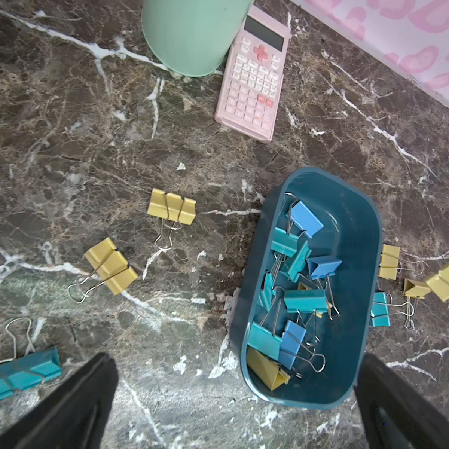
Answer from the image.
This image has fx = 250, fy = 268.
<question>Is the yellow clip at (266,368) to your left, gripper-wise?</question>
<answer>No.</answer>
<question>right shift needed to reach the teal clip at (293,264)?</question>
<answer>Yes.</answer>
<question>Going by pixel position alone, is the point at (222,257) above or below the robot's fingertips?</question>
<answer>Above.</answer>
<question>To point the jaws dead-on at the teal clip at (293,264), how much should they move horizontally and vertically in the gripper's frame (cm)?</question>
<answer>Right by 7.7 centimetres, down by 10.3 centimetres.</answer>
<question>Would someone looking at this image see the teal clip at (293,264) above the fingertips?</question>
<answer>Yes.</answer>
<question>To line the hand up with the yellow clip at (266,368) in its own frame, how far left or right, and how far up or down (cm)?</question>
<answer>Right by 3.5 centimetres, down by 17.0 centimetres.</answer>
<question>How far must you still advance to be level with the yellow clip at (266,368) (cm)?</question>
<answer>11.7 centimetres.</answer>
